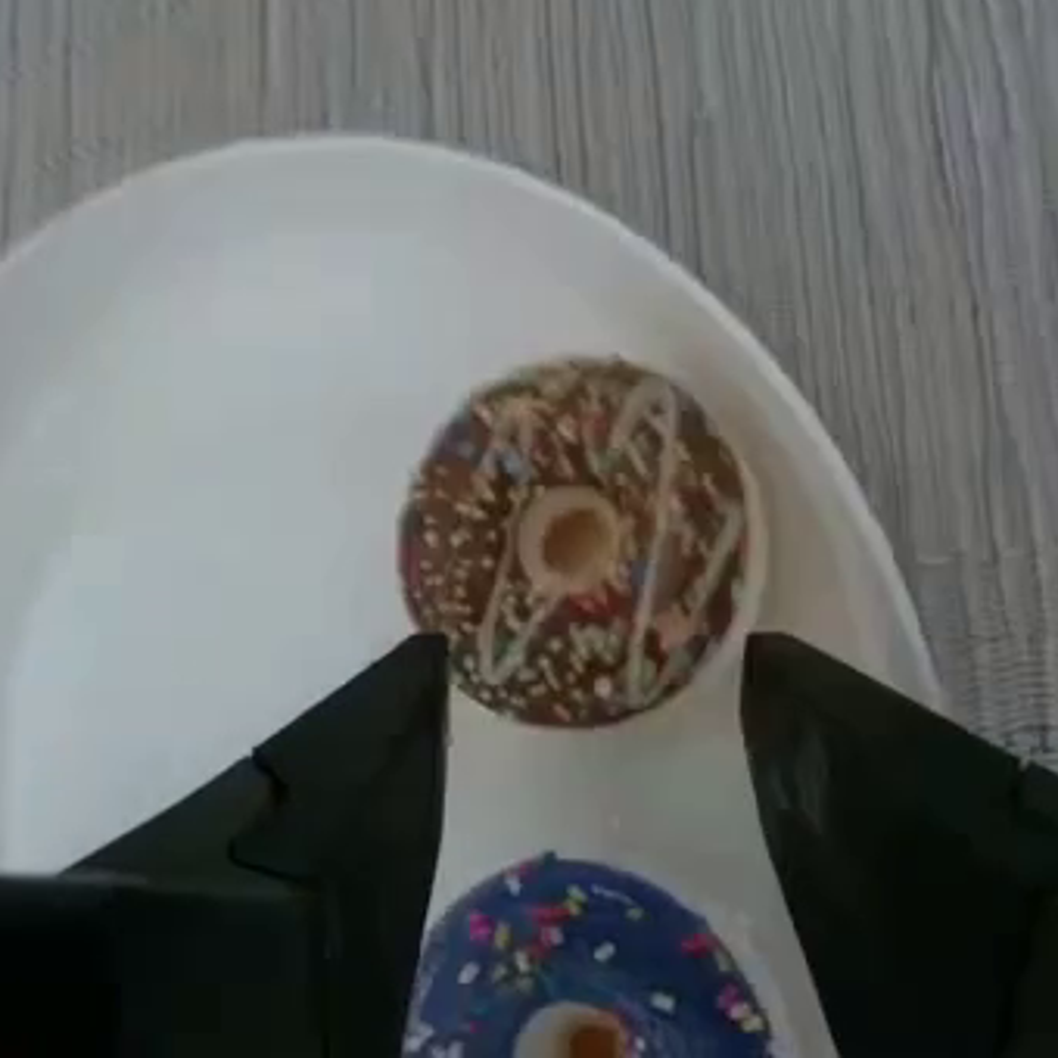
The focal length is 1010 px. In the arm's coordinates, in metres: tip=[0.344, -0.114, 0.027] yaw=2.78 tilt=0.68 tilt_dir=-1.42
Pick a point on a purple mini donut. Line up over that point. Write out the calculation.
Purple mini donut: pixel (564, 981)
Going straight down, the gripper lands at: (590, 688)
Error right in the picture ≈ -0.004 m
Error up in the picture ≈ -0.031 m
Picture right, in the arm's axes = (cos(yaw), sin(yaw)) = (cos(2.78), sin(2.78)) = (-0.935, 0.354)
Picture up, in the arm's axes = (-sin(yaw), cos(yaw)) = (-0.354, -0.935)
Move = error right × picture right + error up × picture up = -0.004 × (-0.935, 0.354) + (-0.031) × (-0.354, -0.935) = (0.015, 0.028) m
Target = tip + move = (0.344, -0.114) + (0.015, 0.028) = (0.359, -0.086) m
Distance to move = √(0.015² + 0.028²) = 0.032 m
Lined up already (within 0.02 m)? 0.032 ≥ 0.02, so no
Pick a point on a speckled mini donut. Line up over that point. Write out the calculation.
Speckled mini donut: pixel (574, 546)
Going straight down, the gripper lands at: (590, 688)
Error right in the picture ≈ -0.002 m
Error up in the picture ≈ 0.016 m
Picture right, in the arm's axes = (cos(yaw), sin(yaw)) = (cos(2.78), sin(2.78)) = (-0.935, 0.354)
Picture up, in the arm's axes = (-sin(yaw), cos(yaw)) = (-0.354, -0.935)
Move = error right × picture right + error up × picture up = -0.002 × (-0.935, 0.354) + 0.016 × (-0.354, -0.935) = (-0.004, -0.016) m
Target = tip + move = (0.344, -0.114) + (-0.004, -0.016) = (0.340, -0.130) m
Distance to move = √((-0.004)² + (-0.016)²) = 0.016 m
Lined up already (within 0.02 m)? 0.016 < 0.02, so yes
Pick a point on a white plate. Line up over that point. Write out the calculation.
White plate: pixel (98, 623)
Going straight down, the gripper lands at: (590, 688)
Error right in the picture ≈ -0.090 m
Error up in the picture ≈ 0.013 m
Picture right, in the arm's axes = (cos(yaw), sin(yaw)) = (cos(2.78), sin(2.78)) = (-0.935, 0.354)
Picture up, in the arm's axes = (-sin(yaw), cos(yaw)) = (-0.354, -0.935)
Move = error right × picture right + error up × picture up = -0.090 × (-0.935, 0.354) + 0.013 × (-0.354, -0.935) = (0.080, -0.044) m
Target = tip + move = (0.344, -0.114) + (0.080, -0.044) = (0.424, -0.158) m
Distance to move = √(0.080² + (-0.044)²) = 0.091 m
Lined up already (within 0.02 m)? 0.091 ≥ 0.02, so no
